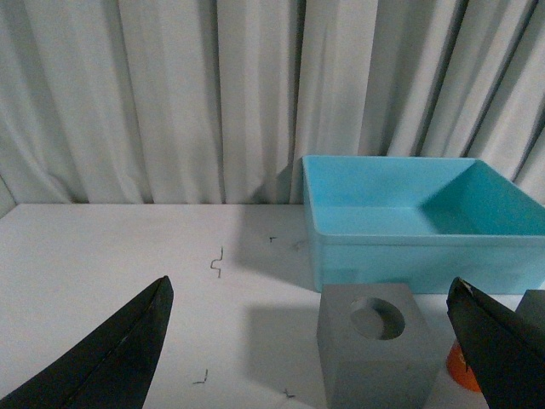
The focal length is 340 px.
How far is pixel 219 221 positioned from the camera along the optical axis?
23.39 inches

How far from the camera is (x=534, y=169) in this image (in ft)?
2.013

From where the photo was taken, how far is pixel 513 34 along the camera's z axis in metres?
0.499

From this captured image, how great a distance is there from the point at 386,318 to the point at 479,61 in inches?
16.60

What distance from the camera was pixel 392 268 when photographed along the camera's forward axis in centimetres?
42.4

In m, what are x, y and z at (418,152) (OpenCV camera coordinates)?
(0.264, -0.103, 0.610)

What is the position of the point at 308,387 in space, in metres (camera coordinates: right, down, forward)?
(0.037, 0.180, 0.343)

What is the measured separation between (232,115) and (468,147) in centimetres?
42.3

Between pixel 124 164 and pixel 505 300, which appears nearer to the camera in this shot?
pixel 505 300

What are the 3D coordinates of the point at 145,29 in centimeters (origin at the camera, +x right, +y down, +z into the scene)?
(-17.4, -24.6, 46.2)

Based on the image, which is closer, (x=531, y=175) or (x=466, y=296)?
(x=466, y=296)

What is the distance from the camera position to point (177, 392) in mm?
337

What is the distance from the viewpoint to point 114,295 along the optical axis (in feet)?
1.469

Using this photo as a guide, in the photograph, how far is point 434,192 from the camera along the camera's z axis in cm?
62.5

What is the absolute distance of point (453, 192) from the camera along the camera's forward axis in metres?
0.624

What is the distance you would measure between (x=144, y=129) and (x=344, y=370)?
0.461 meters

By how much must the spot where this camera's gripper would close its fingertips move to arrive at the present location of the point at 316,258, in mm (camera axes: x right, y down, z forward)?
(46, 40, 321)

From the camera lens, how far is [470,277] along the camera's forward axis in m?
0.433

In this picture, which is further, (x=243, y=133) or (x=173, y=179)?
(x=173, y=179)

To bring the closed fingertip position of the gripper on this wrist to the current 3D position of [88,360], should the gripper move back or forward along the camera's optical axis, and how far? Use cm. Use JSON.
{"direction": "back", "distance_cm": 3.5}

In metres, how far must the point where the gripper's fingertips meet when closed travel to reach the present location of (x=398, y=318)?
0.259

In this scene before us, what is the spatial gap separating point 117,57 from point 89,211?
10.93 inches

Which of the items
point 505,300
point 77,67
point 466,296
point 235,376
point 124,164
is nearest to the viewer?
point 466,296

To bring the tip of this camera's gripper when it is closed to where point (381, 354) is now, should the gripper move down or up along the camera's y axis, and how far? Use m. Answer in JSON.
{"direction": "down", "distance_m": 0.100}

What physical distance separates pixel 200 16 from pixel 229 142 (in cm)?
18.7

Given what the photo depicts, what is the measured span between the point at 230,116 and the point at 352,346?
1.269ft

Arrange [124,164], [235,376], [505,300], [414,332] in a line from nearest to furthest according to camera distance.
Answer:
[414,332], [235,376], [505,300], [124,164]
